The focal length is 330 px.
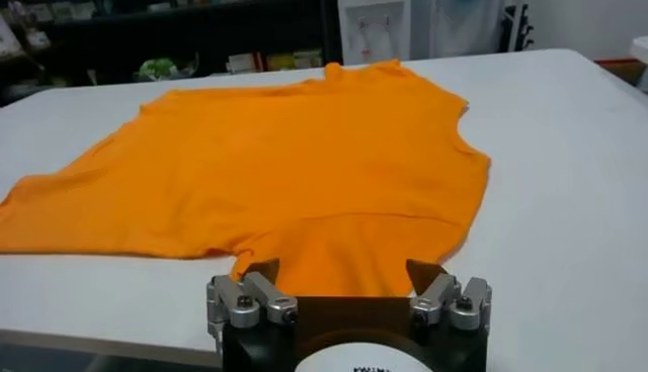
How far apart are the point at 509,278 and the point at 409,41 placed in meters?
1.412

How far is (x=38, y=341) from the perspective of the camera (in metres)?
0.247

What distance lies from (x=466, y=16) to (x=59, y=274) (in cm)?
190.5

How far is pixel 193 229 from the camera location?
0.307m

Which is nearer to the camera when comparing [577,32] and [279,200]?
[279,200]

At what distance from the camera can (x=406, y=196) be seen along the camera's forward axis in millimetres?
313

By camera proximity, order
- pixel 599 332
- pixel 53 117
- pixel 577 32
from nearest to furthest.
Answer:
pixel 599 332 < pixel 53 117 < pixel 577 32

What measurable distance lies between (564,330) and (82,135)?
687 mm

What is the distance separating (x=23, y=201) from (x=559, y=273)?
0.546 meters

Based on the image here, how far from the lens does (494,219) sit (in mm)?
282

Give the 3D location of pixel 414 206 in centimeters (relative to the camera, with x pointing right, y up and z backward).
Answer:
(7.8, -1.7, -29.9)

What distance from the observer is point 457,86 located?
523 mm

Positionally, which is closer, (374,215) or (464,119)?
(374,215)

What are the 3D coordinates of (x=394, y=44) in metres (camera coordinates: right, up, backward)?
(0.293, 0.629, -1.457)

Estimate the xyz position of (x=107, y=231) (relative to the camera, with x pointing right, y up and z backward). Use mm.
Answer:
(-216, -44, -323)

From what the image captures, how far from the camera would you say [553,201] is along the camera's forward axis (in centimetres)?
29.0

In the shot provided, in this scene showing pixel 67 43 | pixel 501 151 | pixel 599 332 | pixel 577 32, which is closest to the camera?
pixel 599 332

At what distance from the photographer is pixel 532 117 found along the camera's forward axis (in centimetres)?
41.2

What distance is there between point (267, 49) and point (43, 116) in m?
1.372

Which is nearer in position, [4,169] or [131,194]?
[131,194]

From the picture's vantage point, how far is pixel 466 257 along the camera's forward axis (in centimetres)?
25.5

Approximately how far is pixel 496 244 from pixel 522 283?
38 millimetres

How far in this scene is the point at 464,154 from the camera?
1.182 feet
